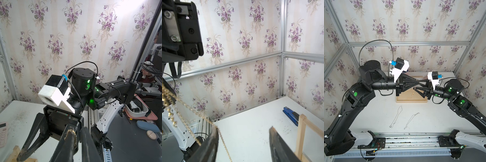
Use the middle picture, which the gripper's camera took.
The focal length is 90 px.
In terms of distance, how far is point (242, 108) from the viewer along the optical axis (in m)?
0.858

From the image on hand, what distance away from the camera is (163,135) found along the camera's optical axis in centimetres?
65.2

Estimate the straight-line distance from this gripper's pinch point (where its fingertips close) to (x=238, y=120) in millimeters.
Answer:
641

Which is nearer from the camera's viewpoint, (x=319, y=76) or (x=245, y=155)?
(x=245, y=155)

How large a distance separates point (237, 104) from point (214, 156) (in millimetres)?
757

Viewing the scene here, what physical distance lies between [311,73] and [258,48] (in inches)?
16.21

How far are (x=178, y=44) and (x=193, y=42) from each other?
1.6 centimetres

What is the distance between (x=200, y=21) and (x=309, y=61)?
0.746m

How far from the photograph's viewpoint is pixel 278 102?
80.7 centimetres

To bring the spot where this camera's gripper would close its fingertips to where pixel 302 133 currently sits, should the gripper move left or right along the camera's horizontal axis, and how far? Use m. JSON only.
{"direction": "right", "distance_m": 0.234}

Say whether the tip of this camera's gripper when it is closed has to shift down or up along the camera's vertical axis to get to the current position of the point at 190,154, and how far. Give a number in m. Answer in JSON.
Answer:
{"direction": "down", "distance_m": 0.257}

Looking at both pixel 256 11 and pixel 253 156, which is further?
pixel 256 11

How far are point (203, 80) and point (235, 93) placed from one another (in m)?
0.283

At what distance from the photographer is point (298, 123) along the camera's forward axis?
1.153 ft

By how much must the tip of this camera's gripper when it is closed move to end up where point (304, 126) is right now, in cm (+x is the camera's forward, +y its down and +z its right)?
(25.0, 10.9, 23.3)

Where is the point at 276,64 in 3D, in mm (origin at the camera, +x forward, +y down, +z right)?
(831, -141, 308)

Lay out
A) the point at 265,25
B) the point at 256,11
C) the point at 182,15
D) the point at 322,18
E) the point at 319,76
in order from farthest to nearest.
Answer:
the point at 265,25
the point at 256,11
the point at 319,76
the point at 322,18
the point at 182,15

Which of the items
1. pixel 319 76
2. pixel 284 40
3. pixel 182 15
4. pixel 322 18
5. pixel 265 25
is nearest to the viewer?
pixel 182 15

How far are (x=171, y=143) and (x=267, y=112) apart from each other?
69.5 centimetres

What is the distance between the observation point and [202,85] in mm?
680

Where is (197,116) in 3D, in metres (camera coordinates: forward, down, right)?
(0.743, 0.269, -0.374)

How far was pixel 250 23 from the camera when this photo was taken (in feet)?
2.152

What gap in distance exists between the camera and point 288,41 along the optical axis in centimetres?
72.4

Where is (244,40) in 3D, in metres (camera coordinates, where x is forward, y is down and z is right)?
(0.679, -0.283, 0.011)

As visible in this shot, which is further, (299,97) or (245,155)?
(299,97)

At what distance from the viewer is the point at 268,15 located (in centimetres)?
67.4

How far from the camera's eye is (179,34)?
0.103 meters
